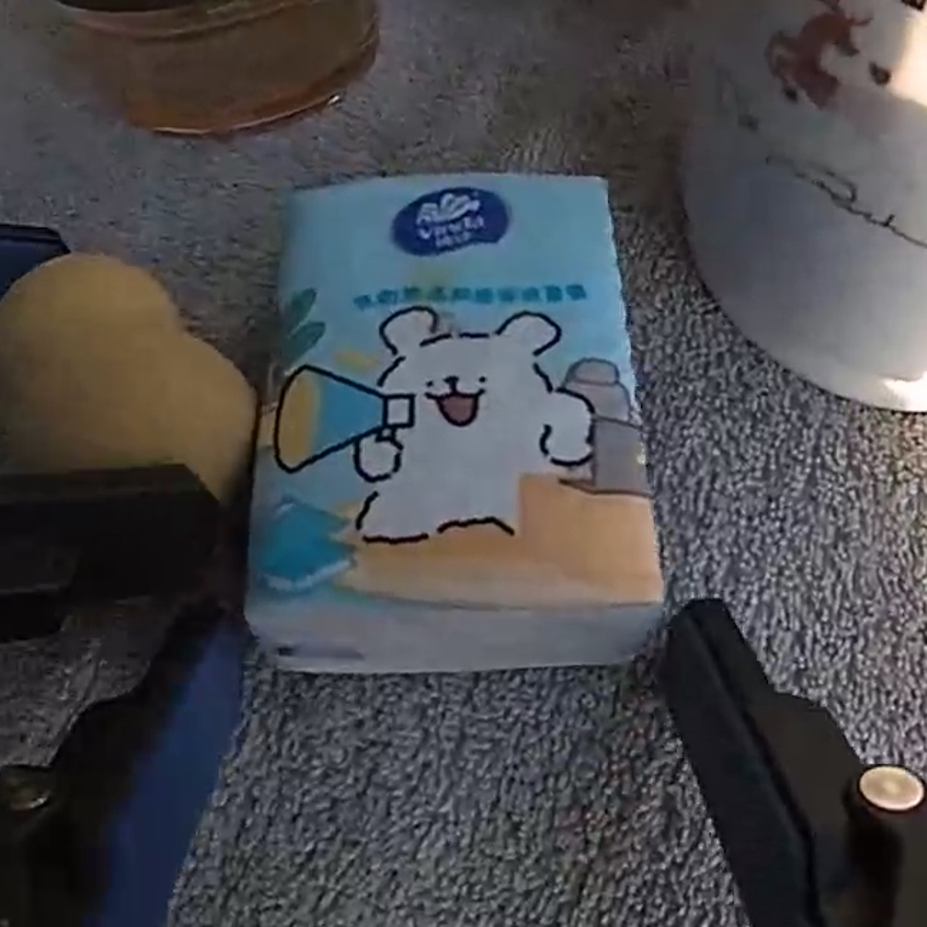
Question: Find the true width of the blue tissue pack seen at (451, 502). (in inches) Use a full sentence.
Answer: The blue tissue pack seen at (451, 502) has a width of 2.0in.

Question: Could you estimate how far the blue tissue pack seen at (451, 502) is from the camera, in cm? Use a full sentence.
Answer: In camera coordinates, the blue tissue pack seen at (451, 502) has a depth of 10.8cm.

